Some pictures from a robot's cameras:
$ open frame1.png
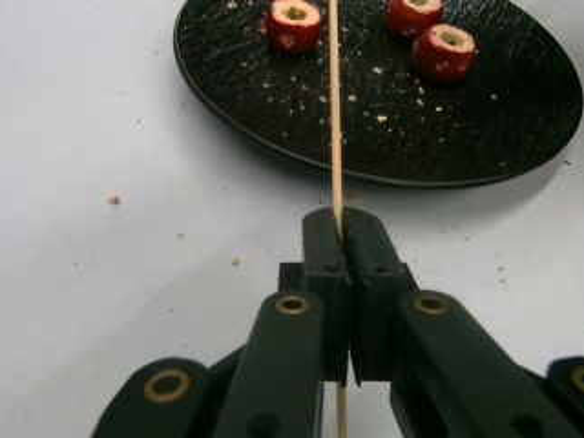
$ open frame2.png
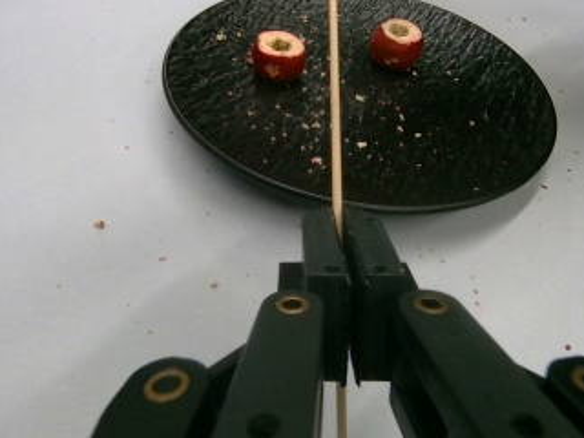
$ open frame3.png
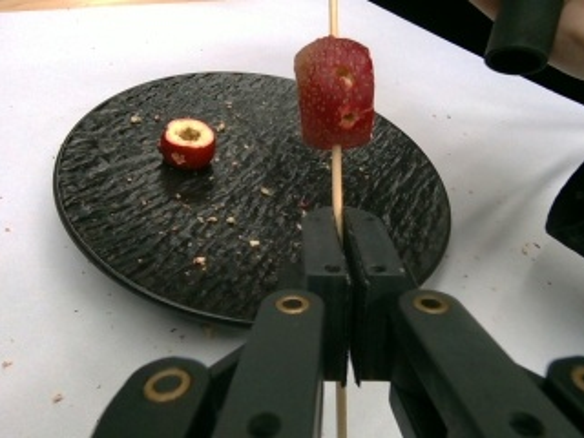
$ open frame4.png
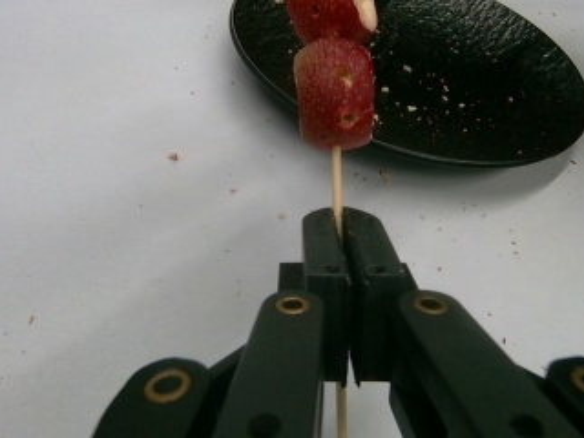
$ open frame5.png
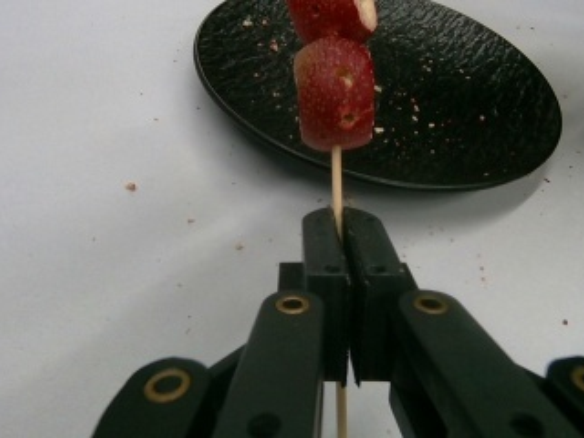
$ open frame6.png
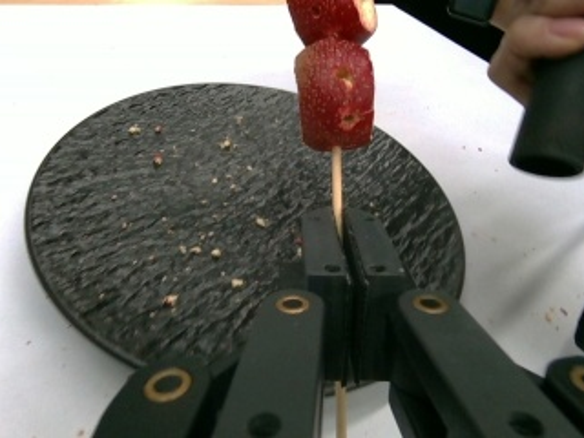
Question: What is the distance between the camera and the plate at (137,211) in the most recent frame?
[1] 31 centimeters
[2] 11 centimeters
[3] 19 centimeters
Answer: 3

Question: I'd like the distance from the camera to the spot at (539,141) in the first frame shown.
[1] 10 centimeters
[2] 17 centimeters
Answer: 2

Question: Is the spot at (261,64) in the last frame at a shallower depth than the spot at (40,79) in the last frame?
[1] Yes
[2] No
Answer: 2

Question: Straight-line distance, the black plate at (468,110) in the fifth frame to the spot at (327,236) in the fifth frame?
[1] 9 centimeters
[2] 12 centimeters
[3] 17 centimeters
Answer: 3

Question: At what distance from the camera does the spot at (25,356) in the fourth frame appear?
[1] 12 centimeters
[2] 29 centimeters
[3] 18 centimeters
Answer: 1

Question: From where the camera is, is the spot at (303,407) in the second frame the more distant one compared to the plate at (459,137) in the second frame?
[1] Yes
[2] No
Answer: 2

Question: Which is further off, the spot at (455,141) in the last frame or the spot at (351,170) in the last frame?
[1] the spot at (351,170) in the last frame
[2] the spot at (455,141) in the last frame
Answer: 2

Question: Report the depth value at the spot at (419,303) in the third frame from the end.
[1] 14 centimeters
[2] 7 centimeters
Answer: 2

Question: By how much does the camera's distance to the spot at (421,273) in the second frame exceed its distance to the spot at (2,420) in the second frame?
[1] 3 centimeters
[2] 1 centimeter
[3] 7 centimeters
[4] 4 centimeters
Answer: 4

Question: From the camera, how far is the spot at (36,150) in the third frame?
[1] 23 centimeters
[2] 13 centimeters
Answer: 1

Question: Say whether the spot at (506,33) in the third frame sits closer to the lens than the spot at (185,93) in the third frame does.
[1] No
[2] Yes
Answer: 2

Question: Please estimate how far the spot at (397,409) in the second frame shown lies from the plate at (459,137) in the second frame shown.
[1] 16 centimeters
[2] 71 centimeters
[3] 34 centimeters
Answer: 1

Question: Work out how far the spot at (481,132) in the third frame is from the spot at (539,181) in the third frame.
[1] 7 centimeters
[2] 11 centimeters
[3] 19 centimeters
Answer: 1

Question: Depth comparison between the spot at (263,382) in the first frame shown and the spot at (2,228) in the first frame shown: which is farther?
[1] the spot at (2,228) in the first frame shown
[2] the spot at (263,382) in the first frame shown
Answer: 1

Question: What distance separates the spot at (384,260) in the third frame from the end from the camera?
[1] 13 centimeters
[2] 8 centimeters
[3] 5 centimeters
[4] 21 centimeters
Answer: 2

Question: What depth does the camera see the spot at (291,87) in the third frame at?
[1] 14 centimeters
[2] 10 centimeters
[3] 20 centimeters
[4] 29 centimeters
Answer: 4

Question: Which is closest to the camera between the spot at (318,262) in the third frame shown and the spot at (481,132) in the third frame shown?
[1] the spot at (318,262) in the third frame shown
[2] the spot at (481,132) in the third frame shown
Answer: 1

